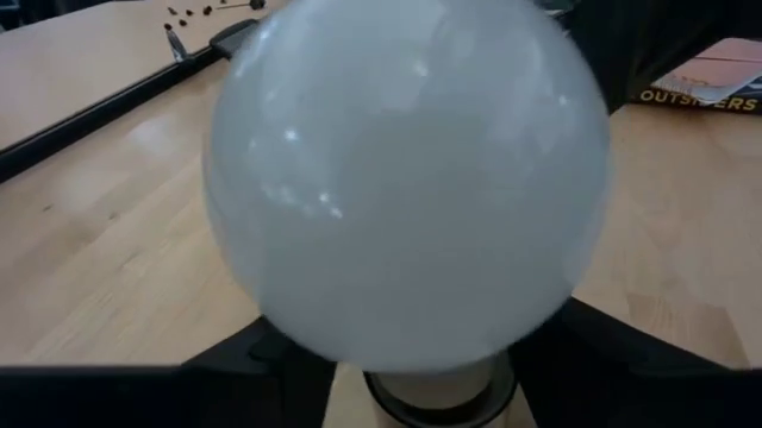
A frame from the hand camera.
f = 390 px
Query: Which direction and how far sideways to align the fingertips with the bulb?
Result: left 0.7 cm
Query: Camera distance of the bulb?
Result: 5.1 cm
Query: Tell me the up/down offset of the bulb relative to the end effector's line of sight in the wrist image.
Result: up 4.4 cm
